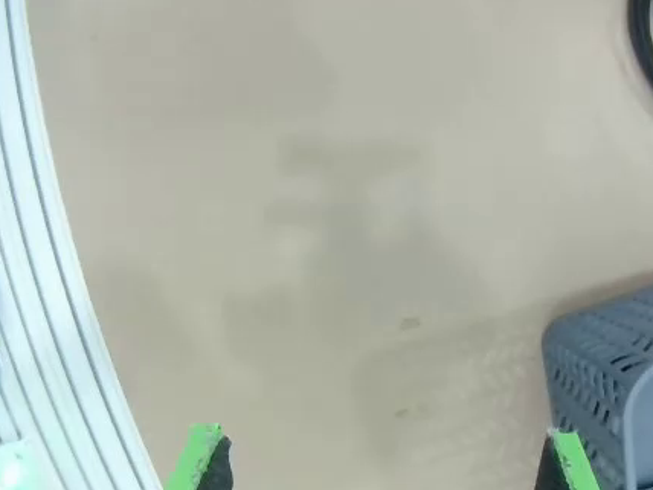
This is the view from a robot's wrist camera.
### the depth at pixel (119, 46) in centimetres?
31.5 centimeters.

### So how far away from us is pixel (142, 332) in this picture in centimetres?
33.2 centimeters.

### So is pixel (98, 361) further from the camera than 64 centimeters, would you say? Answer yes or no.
No.

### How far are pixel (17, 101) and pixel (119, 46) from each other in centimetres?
21.8 centimeters.

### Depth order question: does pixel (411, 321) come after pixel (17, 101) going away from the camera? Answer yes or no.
No.

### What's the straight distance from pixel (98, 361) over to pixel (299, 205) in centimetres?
28.1 centimeters.

